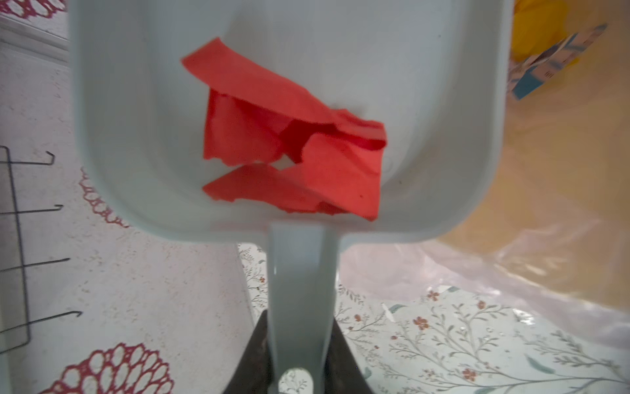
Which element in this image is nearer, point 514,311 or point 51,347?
point 514,311

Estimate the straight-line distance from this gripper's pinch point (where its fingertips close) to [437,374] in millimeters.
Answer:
369

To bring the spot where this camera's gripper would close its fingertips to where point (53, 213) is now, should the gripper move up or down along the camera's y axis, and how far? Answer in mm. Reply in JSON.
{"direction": "up", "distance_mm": 25}

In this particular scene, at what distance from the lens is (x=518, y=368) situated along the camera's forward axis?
27.8cm

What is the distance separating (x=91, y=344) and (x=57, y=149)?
0.31 meters

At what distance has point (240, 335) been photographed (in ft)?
1.83

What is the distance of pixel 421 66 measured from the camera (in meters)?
0.08

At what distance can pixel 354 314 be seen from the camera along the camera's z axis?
0.39 metres

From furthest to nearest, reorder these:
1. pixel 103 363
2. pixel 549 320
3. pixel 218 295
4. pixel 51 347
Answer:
pixel 218 295
pixel 103 363
pixel 51 347
pixel 549 320

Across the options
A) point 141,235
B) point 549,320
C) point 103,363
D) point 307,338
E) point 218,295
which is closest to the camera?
point 307,338

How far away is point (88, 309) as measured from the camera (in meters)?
0.35

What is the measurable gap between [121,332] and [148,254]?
128 millimetres

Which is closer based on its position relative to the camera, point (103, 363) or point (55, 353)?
point (55, 353)

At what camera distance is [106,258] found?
0.39 metres

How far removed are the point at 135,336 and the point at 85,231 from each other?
19.4 centimetres

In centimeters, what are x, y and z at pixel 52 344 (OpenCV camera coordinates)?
(-34.9, 20.0, 31.5)

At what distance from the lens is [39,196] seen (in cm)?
34.5

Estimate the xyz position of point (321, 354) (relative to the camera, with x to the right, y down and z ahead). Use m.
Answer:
(0.008, 0.047, 0.070)

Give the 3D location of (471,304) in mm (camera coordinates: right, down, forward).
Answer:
(239, 139, 300)

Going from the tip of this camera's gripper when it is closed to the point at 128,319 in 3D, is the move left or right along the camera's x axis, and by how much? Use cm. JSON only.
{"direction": "left", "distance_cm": 29.6}

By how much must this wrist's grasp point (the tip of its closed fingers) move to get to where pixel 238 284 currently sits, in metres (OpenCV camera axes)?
(-0.155, 0.172, 0.501)

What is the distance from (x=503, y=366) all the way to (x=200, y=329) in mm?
523

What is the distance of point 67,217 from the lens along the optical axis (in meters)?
0.36

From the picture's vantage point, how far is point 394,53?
0.275 ft

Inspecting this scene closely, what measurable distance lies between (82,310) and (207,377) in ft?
0.89

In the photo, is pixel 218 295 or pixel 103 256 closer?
pixel 103 256

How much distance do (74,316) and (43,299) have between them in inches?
1.83
